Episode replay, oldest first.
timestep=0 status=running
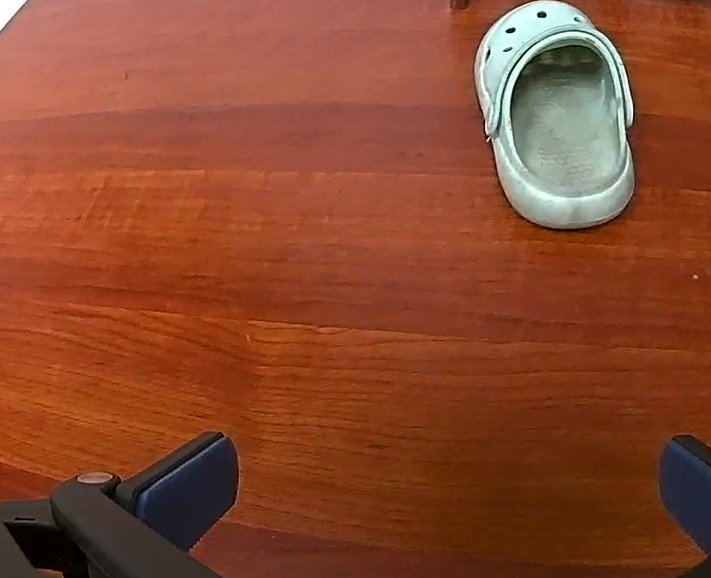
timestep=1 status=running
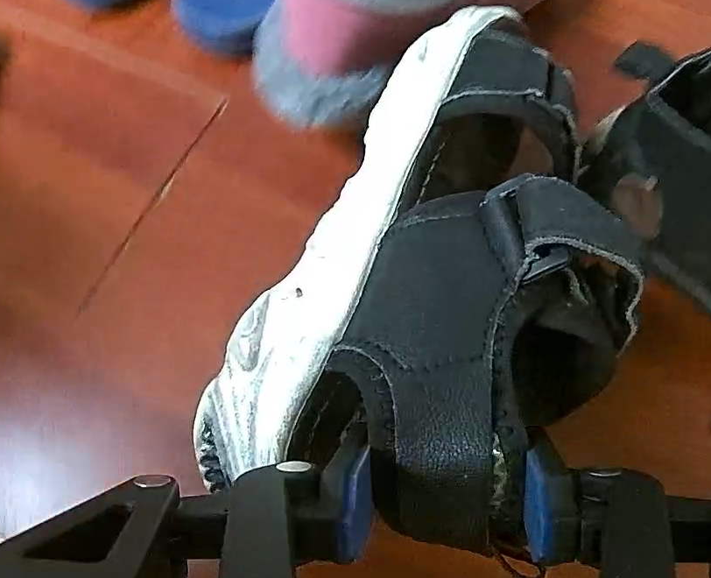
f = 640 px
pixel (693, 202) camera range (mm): 207
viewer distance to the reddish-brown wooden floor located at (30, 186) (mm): 289
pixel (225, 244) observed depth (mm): 274
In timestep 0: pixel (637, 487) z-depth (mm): 246
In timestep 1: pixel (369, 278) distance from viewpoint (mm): 140
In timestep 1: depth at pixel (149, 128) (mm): 298
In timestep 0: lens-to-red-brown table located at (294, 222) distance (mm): 360
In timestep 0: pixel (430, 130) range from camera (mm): 382
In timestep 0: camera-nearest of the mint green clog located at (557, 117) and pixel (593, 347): pixel (593, 347)
